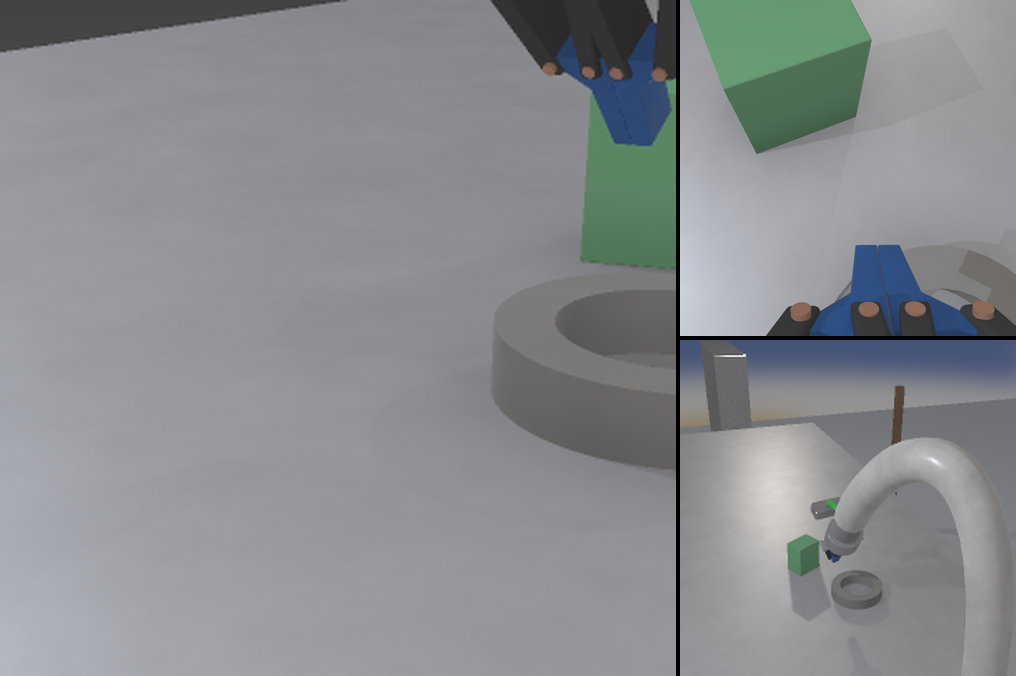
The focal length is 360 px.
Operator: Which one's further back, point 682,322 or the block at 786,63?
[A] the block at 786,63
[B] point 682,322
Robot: [B]
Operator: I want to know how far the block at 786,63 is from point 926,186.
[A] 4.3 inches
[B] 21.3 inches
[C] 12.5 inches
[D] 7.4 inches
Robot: [A]
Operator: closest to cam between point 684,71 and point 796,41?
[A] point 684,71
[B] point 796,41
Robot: [B]
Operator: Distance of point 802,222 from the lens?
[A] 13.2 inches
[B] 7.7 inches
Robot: [B]
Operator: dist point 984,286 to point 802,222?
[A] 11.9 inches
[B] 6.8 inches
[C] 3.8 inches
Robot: [C]
